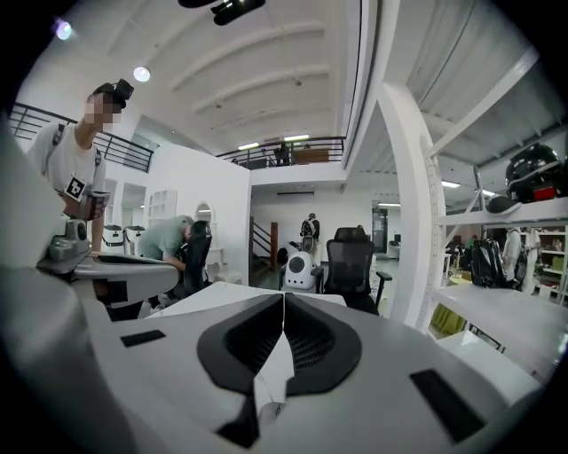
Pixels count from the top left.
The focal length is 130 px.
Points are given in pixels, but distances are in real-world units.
**How long would a straight line from the point at (261, 180) to the point at (210, 183) be?**
1.63 metres

**How long would a straight line from the point at (201, 161) to the point at (311, 199) be?**
3.38 metres

**How long would a straight line from the point at (334, 241) to the point at (318, 204) be?**
3.17 metres

**Along the viewing direction, how far away is the point at (311, 199)?**
4.46 metres

**Which is farther from the spot the photo was taken from, the point at (210, 183) or the point at (318, 204)?**
The point at (318, 204)

